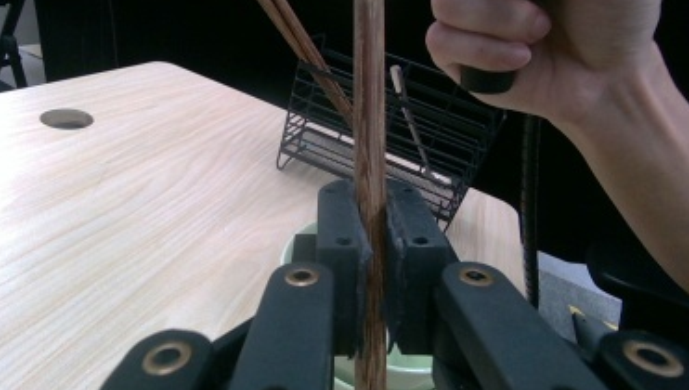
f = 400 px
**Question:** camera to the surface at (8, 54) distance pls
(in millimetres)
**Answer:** 891 mm from the camera.

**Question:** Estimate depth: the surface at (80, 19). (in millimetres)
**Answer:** Maybe 1290 mm.

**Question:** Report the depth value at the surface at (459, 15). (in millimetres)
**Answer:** About 167 mm from the camera.

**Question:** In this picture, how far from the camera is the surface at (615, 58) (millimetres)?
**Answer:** Close to 184 mm.

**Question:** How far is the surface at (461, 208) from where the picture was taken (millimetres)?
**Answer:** The surface at (461, 208) sits about 524 mm away.

